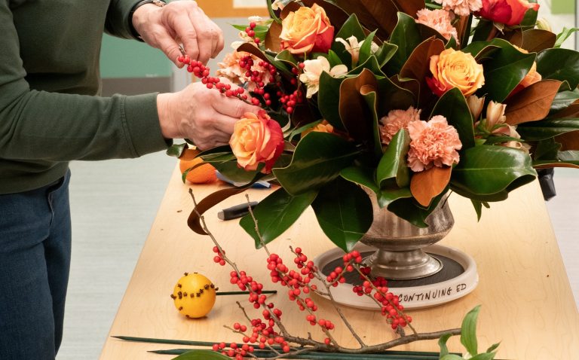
The distance separating the peach carnation at pixel (240, 72) and the glossy green leaf at pixel (491, 170) is roughly 0.4 metres.
The pink carnation at pixel (433, 144) is at a depth of 1.8 metres.
